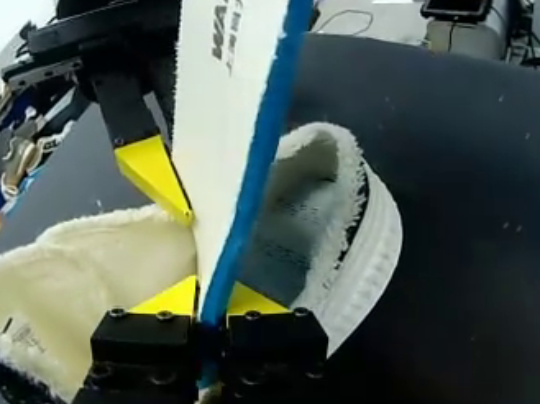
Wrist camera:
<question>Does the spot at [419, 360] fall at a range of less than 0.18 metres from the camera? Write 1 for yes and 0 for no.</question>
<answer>1</answer>
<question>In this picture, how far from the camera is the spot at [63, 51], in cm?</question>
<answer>About 12.9 centimetres</answer>
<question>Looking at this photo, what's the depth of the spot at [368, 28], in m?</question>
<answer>About 1.437 metres</answer>
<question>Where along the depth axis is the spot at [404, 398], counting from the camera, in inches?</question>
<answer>About 4.7 inches</answer>
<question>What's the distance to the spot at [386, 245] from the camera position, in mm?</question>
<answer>About 127 millimetres</answer>
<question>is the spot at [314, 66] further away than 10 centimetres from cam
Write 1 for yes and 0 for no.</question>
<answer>1</answer>
